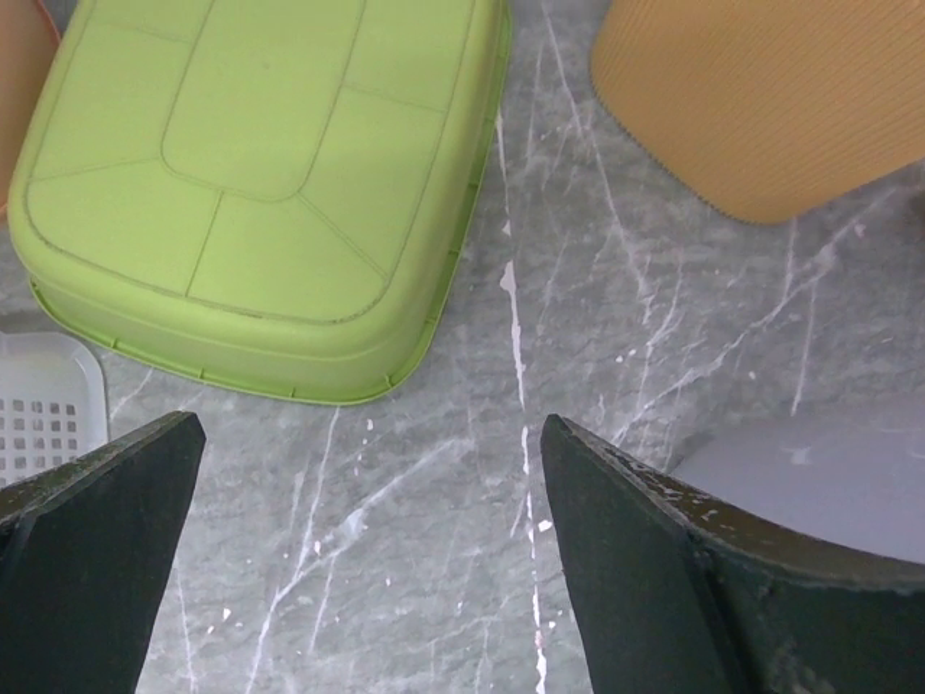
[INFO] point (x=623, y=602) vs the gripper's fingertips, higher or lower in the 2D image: lower
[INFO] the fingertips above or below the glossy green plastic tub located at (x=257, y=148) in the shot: below
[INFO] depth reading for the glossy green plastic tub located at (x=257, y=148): 0.352 meters
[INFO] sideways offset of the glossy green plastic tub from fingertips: 0.073 meters left
